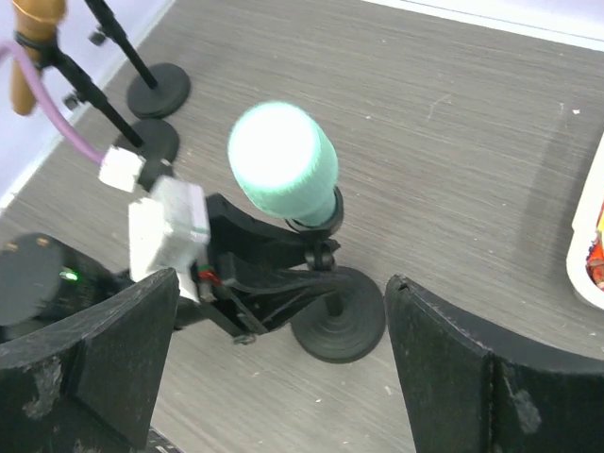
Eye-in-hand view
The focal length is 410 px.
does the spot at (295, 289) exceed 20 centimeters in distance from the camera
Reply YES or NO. YES.
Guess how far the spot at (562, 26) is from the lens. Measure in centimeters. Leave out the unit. 57.6
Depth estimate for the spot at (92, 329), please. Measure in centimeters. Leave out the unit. 8.8
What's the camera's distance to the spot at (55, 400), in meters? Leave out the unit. 0.071
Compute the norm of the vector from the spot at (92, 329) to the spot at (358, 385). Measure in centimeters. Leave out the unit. 40.1
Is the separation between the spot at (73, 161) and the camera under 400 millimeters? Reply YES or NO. NO.
